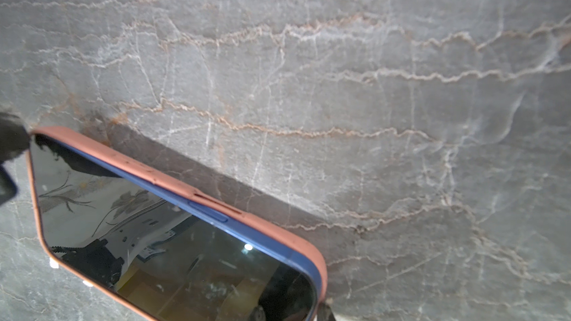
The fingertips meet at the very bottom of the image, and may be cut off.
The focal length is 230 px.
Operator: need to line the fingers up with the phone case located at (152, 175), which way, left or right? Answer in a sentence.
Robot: With the gripper as reference, the phone case located at (152, 175) sits to the left.
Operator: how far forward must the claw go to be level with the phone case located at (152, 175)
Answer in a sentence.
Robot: Along where the gripper points, the separation between its tips and the phone case located at (152, 175) is 2.7 cm.
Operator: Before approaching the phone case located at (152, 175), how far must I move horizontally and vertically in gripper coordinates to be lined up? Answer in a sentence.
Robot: In the gripper frame, pointing the fingers straight at the phone case located at (152, 175) calls for a shift of 5.6 cm left and 4.8 cm up.
